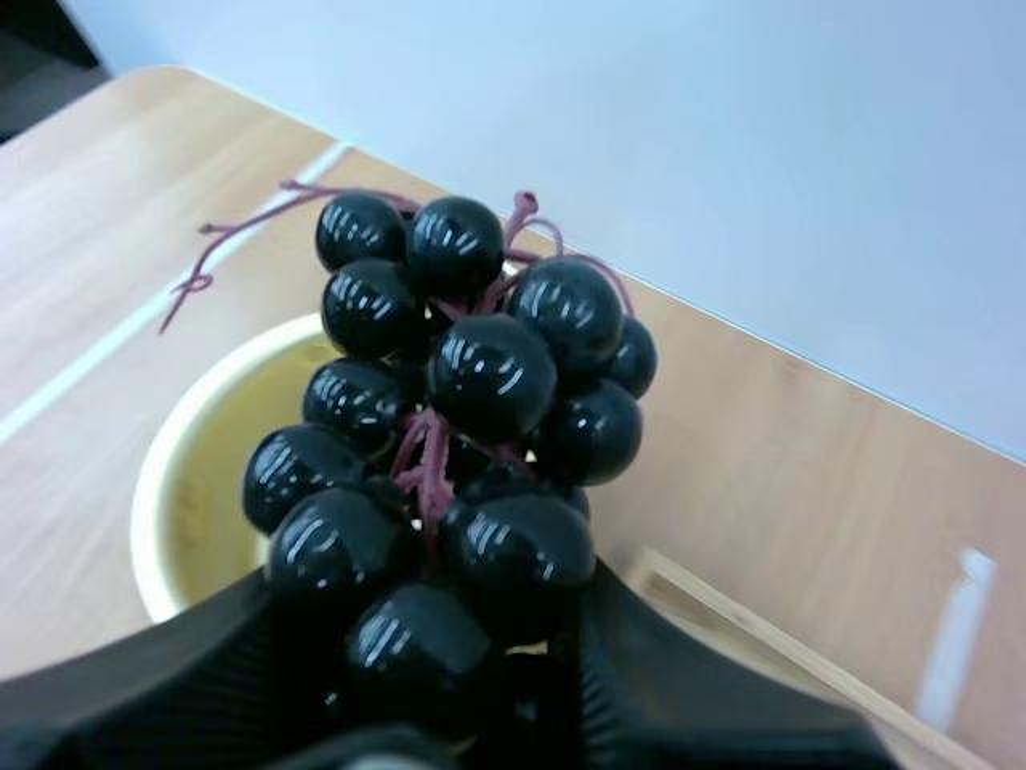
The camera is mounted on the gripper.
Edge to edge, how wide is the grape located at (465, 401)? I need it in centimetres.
Approximately 2.1 centimetres.
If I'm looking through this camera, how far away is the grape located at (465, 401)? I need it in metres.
Somewhere near 0.099 metres.
